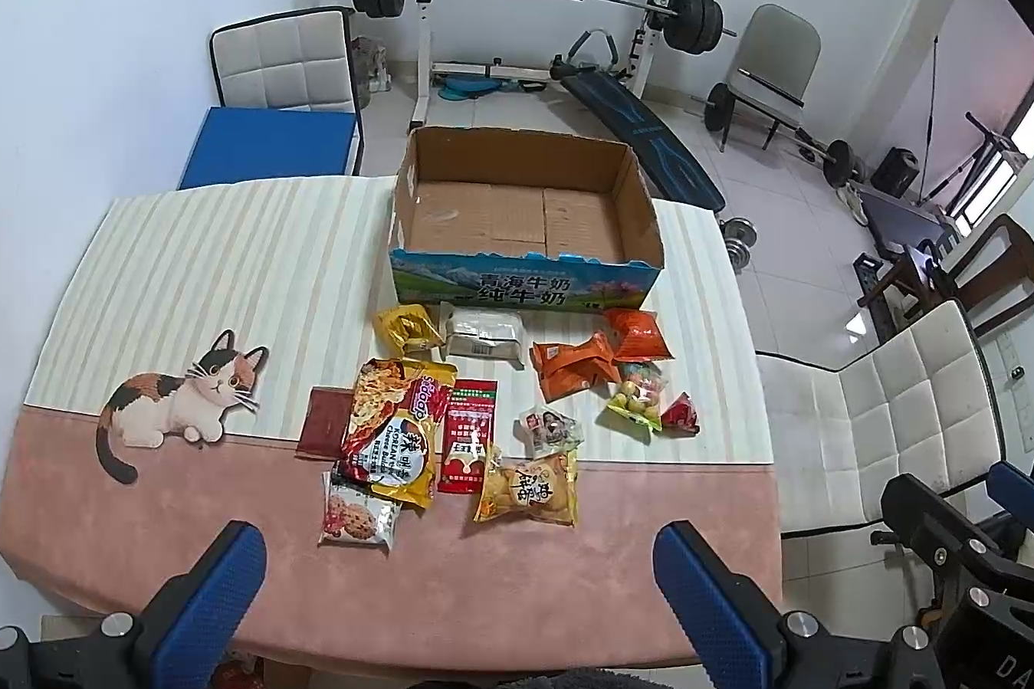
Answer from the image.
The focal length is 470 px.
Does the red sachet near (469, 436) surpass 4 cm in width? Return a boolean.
True
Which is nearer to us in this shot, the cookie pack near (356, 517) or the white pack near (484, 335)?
The cookie pack
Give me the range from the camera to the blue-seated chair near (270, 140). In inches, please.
41.3 in
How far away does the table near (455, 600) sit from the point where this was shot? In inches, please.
19.2 in
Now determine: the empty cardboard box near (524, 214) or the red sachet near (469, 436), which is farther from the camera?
The empty cardboard box
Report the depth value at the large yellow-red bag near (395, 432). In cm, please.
53.3 cm
